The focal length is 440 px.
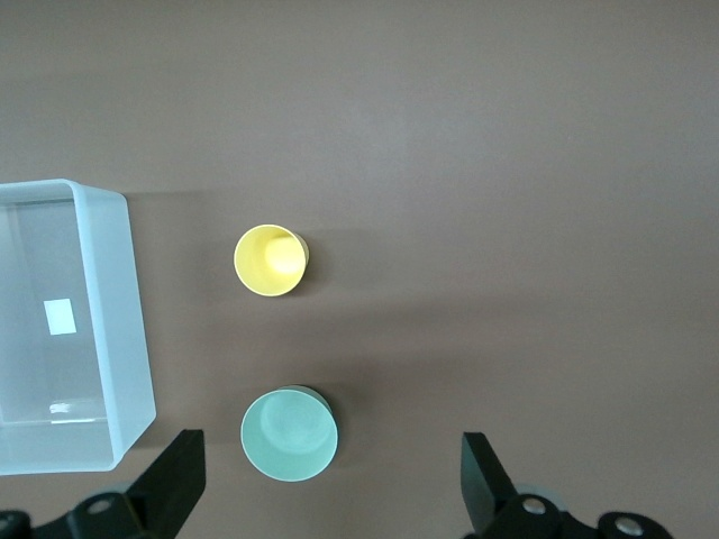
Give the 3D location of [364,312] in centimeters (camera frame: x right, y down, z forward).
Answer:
(0.2, 4.9, 55.4)

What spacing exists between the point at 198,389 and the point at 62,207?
0.954ft

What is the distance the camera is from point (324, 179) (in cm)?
53.2

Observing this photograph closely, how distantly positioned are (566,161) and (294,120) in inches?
12.90

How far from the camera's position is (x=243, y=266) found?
0.48 metres

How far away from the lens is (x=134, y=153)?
1.762 feet

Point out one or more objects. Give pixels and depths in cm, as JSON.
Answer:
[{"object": "bowl", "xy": [289, 435], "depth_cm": 58.1}, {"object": "cup", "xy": [270, 261], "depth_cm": 53.5}]

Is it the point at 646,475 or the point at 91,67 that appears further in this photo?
the point at 646,475

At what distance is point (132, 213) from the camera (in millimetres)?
550

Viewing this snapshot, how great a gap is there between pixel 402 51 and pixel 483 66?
0.10 m

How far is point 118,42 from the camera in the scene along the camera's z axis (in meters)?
0.52

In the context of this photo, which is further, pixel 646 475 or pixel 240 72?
pixel 646 475

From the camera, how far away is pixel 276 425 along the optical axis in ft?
1.90

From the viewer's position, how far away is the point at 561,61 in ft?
1.63

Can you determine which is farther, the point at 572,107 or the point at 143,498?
the point at 572,107

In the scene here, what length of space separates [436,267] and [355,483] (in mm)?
315

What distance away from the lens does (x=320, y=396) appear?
0.56m

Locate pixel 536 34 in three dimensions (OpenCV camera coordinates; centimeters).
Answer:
(19.9, -27.5, 49.4)
